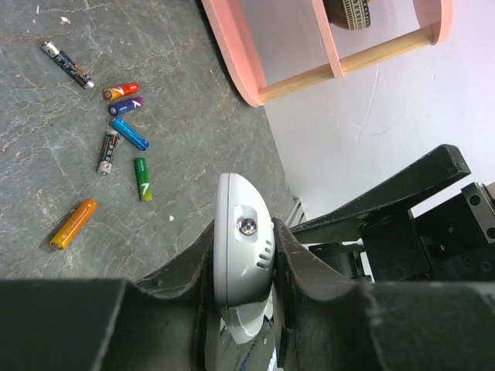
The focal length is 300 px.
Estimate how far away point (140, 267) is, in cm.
27.1
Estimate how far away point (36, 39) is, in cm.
23.0
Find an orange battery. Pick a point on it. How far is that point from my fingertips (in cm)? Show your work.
Where the fingertips would meet: at (247, 225), depth ~ 14.9 cm
Orange battery: at (78, 219), depth ~ 21.7 cm
Ahead = object depth - fingertip depth = 21.7 - 14.9 = 6.8 cm
Right of the fingertips ~ -12.3 cm
Down from the fingertips ~ 0.5 cm
Total distance = sqrt(ahead**2 + right**2 + down**2) = sqrt(6.8**2 + (-12.3)**2 + 0.5**2) = 14.1 cm
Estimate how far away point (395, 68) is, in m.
0.65
